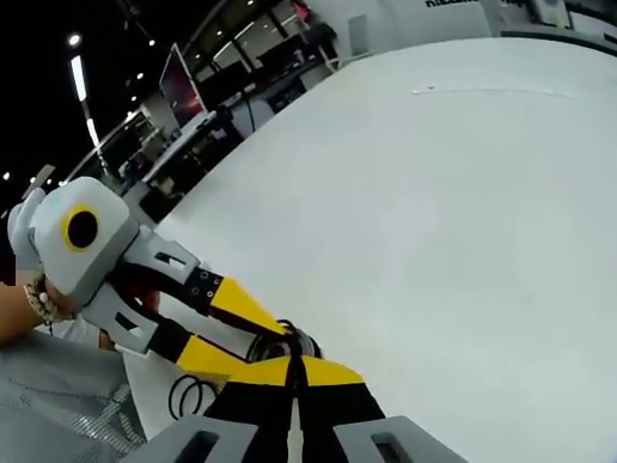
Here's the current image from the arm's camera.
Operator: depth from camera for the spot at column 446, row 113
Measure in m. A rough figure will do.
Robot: 0.27
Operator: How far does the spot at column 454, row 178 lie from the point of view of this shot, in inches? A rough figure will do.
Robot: 7
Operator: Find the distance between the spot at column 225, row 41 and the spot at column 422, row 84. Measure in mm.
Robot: 4271
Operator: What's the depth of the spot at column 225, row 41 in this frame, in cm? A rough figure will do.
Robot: 313
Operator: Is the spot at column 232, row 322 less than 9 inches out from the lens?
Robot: Yep
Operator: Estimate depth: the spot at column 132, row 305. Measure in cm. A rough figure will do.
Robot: 13
